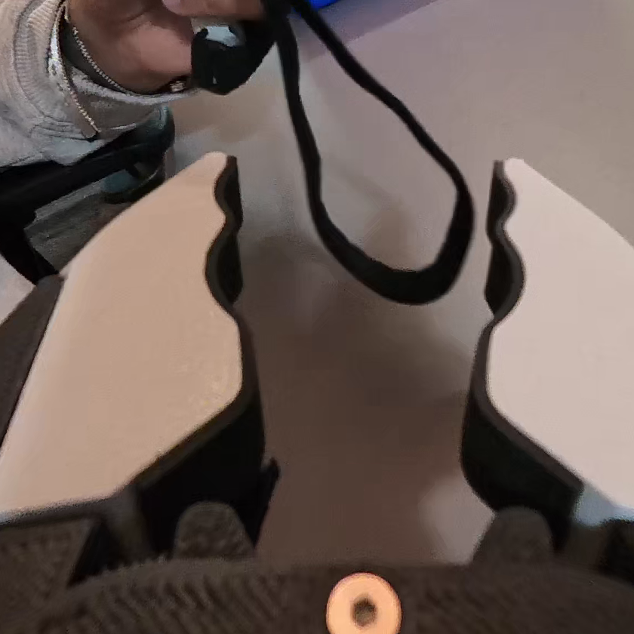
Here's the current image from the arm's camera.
- distance camera to the black strap at (380, 176): 30.4 cm
- distance camera to the spot at pixel (494, 293): 10.7 cm
- distance camera to the spot at pixel (633, 163): 23.9 cm
- distance camera to the spot at pixel (614, 351): 8.1 cm
